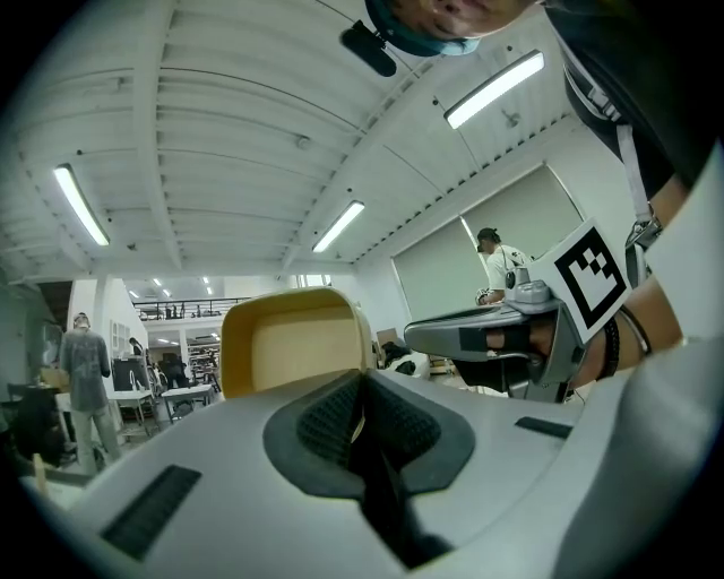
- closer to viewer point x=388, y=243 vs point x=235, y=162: point x=235, y=162
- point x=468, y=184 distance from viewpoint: 8.7ft
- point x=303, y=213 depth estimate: 7.9ft
